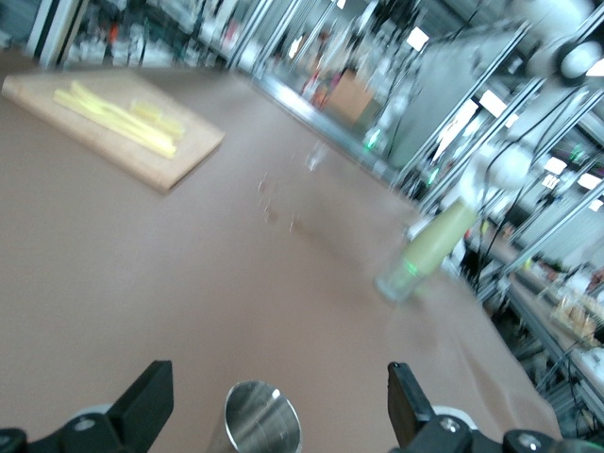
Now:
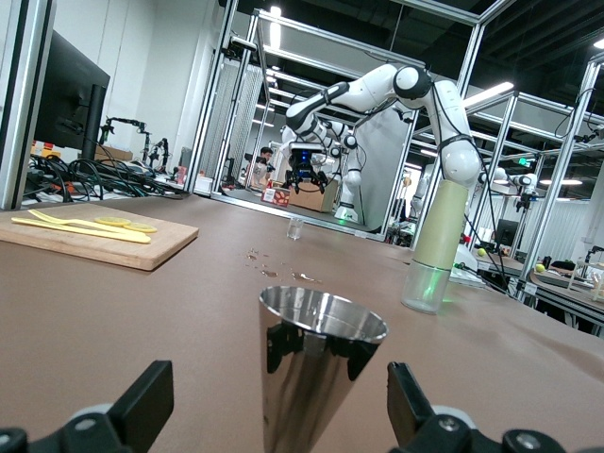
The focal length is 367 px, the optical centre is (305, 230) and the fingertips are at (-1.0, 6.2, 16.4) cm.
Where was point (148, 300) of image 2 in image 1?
[157, 233]
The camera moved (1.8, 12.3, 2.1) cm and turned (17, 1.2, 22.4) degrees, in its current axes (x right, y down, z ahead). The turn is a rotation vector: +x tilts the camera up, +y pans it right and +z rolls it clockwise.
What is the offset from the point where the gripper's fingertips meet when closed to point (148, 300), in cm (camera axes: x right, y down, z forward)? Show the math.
In image 1: (157, 233)
Lens distortion: small
With the camera's turn undone = (157, 233) rotated by (-17, -1.2, -22.4) degrees = (173, 407)
Disparity in y = 407 - 300 = 107 px
Pixels from centre = 407 - 230 = 177 px
Depth = (focal length × move down - pixels from centre × move ahead) / disparity = (367 × 12.3 - 177 × 2.1) / 107 = (4514.1 - 371.7) / 107 = 4142.4 / 107 = 38.7 cm
Right of the camera ≈ -16.7 cm
Down from the camera ≈ 7.5 cm
From the fingertips = (right, down, depth) - fingertips = (-16.7, 7.5, 38.7) - (-1.0, 6.2, 16.4) = (-15.7, 1.3, 22.3) cm
Is that point where the fingertips would close? no
